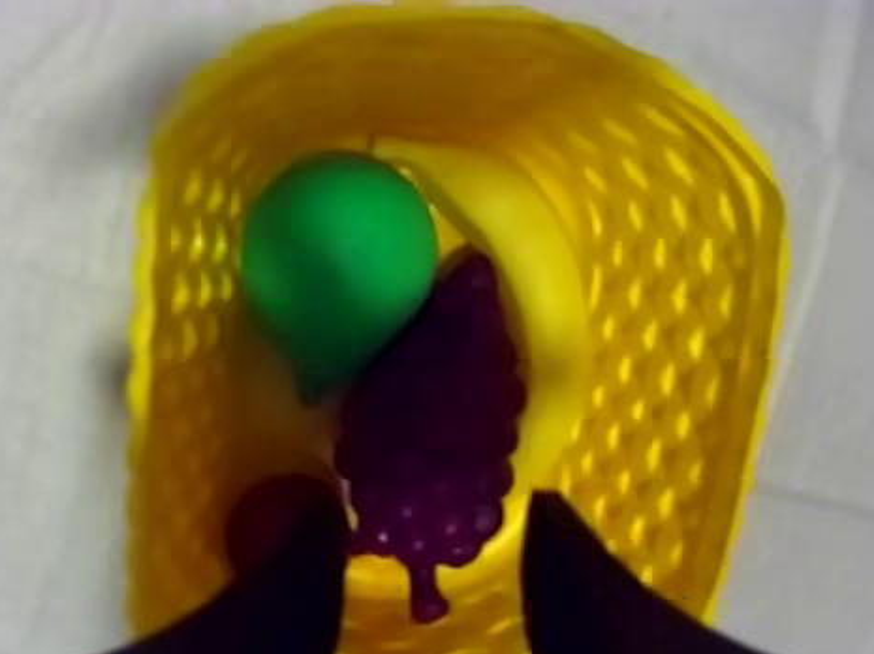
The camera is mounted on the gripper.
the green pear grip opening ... 2.5 inches.
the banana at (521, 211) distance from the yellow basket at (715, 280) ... 2.8 inches.
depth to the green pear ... 8.3 inches.
